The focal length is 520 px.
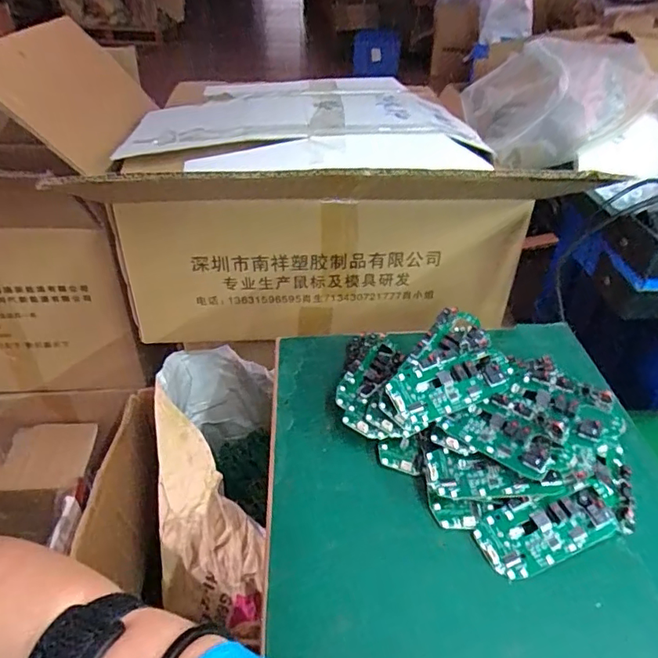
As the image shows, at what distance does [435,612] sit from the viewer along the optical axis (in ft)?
1.044

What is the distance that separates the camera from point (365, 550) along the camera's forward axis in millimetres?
348

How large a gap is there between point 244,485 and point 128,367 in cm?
25.8

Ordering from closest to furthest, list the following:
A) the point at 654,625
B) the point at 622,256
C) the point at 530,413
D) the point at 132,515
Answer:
1. the point at 654,625
2. the point at 530,413
3. the point at 622,256
4. the point at 132,515

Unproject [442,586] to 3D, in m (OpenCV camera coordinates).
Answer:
(0.072, 0.164, 0.330)

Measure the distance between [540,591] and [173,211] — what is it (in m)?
0.485

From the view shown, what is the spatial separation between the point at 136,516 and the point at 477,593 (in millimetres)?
538

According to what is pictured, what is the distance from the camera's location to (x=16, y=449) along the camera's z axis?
0.838 m

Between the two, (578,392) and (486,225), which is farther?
(486,225)

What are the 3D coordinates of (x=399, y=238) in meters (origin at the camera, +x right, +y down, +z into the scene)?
(0.083, -0.107, 0.616)

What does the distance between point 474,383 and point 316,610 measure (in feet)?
0.628

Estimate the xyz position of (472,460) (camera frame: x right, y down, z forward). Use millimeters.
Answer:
(102, 94, 369)

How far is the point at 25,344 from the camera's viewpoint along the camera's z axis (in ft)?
2.489

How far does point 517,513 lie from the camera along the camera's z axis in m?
0.356

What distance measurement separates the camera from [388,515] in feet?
1.206

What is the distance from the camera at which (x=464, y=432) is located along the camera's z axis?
37.4 cm

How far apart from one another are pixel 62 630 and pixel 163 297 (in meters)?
0.442

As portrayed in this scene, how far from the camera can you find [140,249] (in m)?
0.596

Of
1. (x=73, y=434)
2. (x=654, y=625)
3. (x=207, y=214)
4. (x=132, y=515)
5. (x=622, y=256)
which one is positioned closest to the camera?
(x=654, y=625)

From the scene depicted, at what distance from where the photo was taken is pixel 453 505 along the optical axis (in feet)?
1.197

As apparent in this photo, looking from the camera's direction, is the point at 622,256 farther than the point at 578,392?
Yes

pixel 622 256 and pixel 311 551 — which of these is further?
pixel 622 256

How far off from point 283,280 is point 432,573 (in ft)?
1.288
